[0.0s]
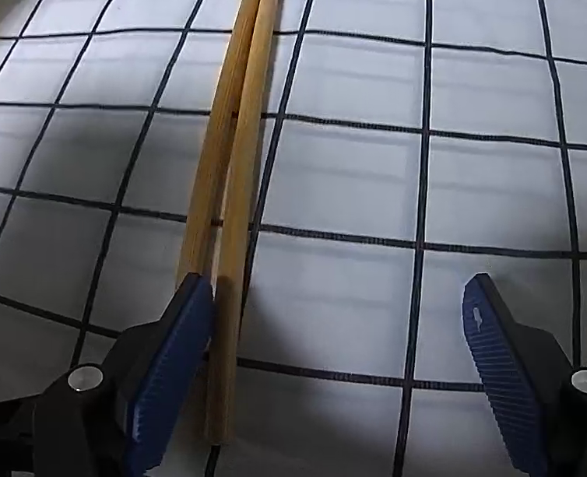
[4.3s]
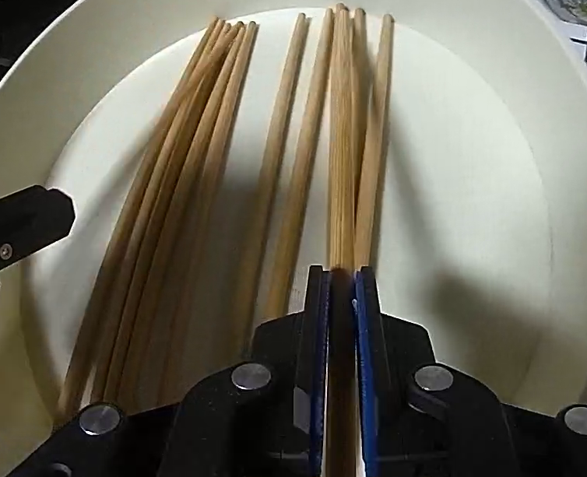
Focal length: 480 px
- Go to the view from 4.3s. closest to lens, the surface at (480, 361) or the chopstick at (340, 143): The surface at (480, 361).
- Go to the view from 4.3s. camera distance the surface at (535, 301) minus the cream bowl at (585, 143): 31 mm.
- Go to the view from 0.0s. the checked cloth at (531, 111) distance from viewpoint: 142 mm.
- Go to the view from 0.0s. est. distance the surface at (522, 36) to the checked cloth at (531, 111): 35 mm.
